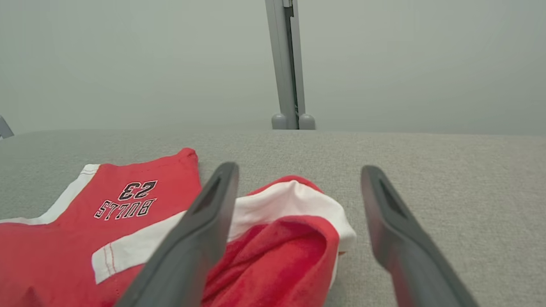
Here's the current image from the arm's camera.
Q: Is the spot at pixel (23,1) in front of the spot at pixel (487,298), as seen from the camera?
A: No
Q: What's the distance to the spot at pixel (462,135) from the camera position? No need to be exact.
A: Around 392 millimeters.
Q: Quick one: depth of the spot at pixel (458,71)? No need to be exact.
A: It's roughly 602 millimeters from the lens.
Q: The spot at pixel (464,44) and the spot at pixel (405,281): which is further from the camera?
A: The spot at pixel (464,44), by depth.
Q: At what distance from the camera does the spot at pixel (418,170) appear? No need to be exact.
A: Approximately 333 millimeters.
